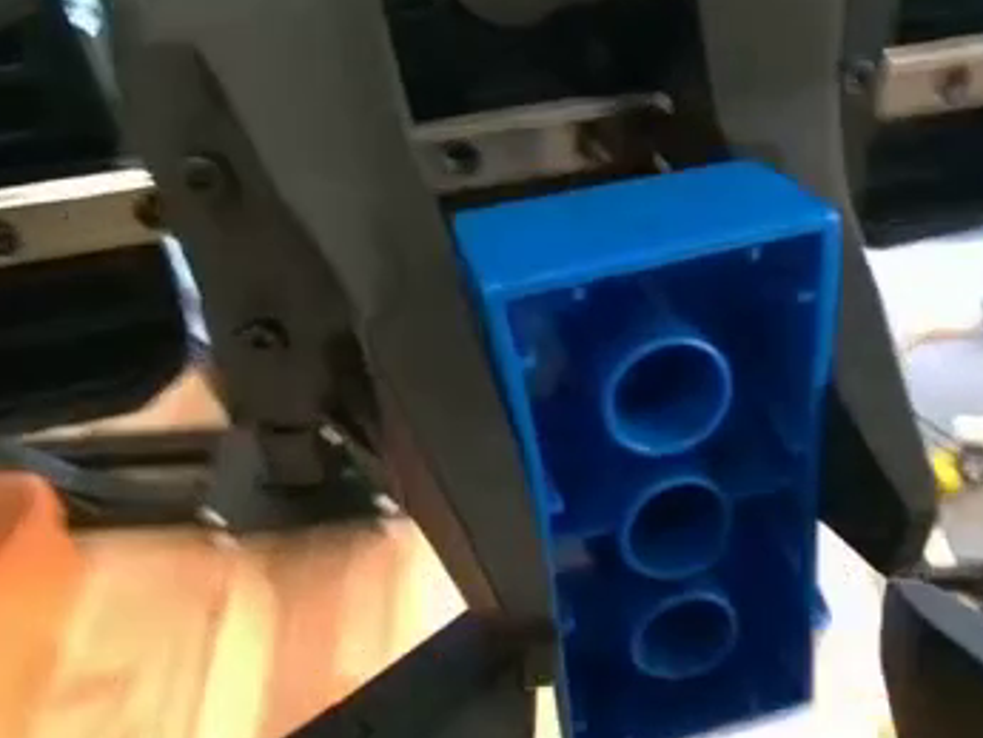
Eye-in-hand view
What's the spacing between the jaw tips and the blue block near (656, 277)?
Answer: 41 mm.
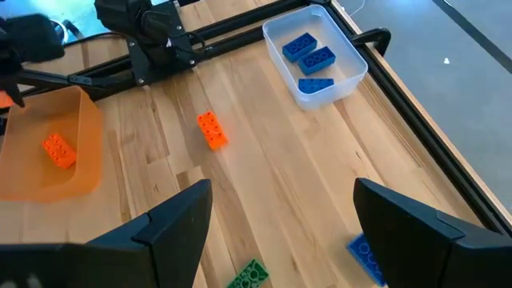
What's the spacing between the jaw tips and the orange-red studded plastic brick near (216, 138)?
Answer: 349 mm.
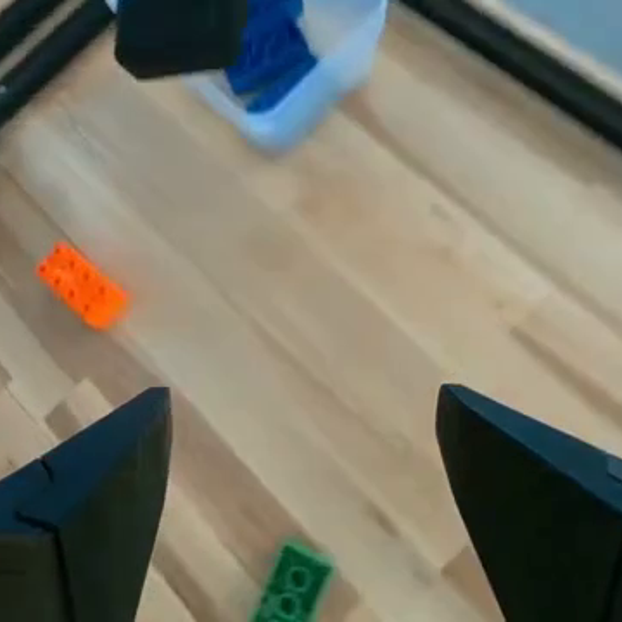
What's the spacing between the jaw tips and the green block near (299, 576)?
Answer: 257 mm.
